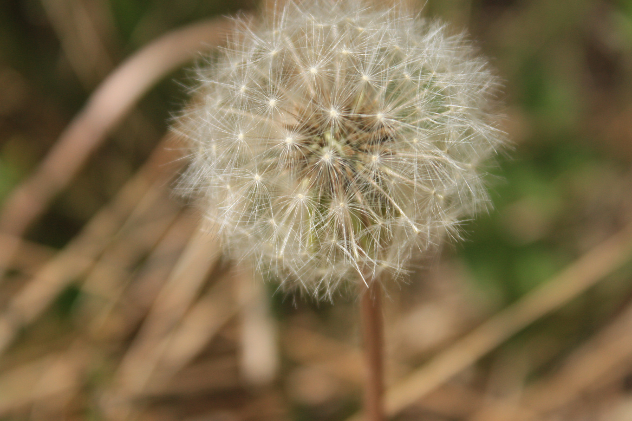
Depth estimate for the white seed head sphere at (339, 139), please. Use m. Roughly 0.089 m.
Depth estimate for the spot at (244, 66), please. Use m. Roughly 0.096 m.
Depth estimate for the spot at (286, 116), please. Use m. Roughly 0.092 m.
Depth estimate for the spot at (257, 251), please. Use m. Roughly 0.092 m.
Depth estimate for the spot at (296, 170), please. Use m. Roughly 0.090 m.
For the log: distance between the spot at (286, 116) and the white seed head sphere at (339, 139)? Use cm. Straight line: 0.8 cm.
